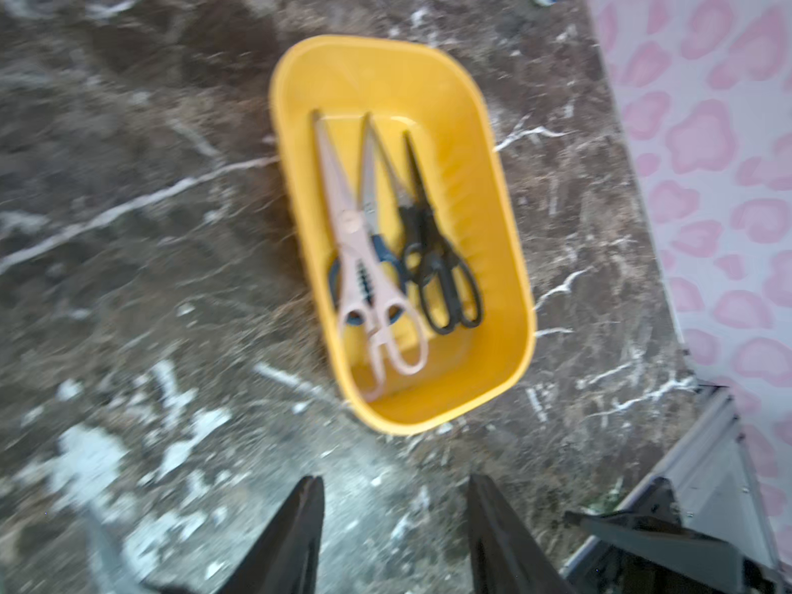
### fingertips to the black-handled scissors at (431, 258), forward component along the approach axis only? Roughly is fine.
20 cm from the fingertips.

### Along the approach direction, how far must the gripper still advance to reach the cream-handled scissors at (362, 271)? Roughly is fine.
18 cm in the pointing direction.

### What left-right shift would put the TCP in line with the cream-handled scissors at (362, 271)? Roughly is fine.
It comes to 3 cm left.

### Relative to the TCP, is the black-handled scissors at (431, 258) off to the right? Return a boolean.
True

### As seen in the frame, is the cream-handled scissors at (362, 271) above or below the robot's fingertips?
In the frame, the cream-handled scissors at (362, 271) is above the robot's fingertips.

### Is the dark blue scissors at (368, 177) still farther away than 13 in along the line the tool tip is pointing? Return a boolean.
False

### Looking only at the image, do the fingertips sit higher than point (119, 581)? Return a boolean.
True.

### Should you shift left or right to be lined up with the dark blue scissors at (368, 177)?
Left.

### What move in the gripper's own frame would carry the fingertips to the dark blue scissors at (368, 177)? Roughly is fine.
Move 2 cm left, 5 cm up and 23 cm forward.

